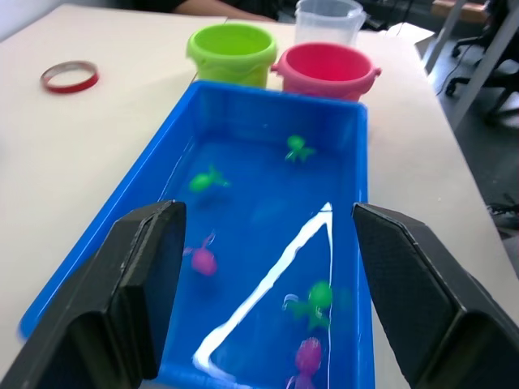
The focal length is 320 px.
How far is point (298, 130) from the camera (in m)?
0.367
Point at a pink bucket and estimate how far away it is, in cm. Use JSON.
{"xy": [321, 69], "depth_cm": 44.5}
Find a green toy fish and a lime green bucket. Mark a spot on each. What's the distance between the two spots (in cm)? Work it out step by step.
Green toy fish: at (296, 142), depth ≈ 36.6 cm
Lime green bucket: at (228, 61), depth ≈ 37.2 cm
Gap across the image ≈ 12.5 cm
Depth gap = 37.2 - 36.6 = 0.6 cm
Distance = sqrt(gap across the image^2 + depth gap^2) = sqrt(12.5^2 + 0.6^2) = 12.5 cm
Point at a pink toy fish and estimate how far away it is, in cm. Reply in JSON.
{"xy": [203, 259], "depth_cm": 26.3}
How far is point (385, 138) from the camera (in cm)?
41.7
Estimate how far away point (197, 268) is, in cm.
26.2
